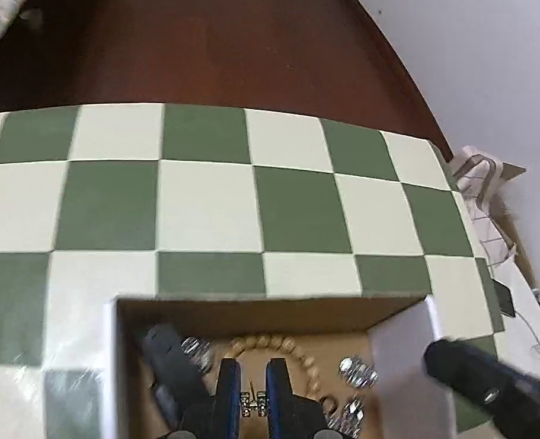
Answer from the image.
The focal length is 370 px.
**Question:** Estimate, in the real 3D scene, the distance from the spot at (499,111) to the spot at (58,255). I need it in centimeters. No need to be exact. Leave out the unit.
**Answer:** 106

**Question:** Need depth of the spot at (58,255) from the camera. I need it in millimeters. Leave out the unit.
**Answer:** 212

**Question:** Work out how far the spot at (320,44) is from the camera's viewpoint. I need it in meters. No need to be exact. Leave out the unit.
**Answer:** 1.29

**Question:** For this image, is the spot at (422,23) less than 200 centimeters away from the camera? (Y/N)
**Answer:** Y

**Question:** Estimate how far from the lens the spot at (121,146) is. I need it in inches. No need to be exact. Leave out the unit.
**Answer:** 11

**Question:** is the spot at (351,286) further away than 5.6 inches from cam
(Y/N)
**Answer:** Y

